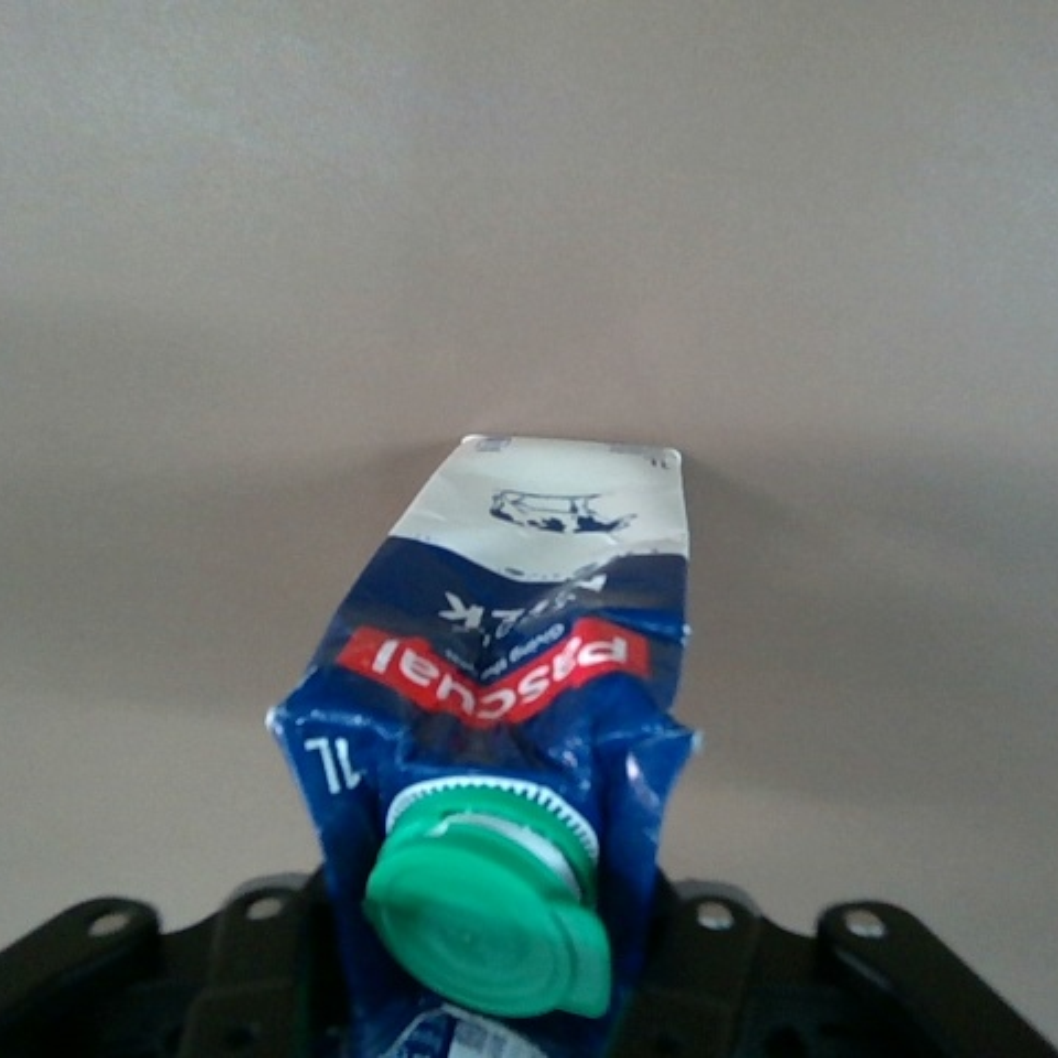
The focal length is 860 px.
1. Could a parallel gripper set to 2 inches close around the green cap? Reply YES or NO.
YES.
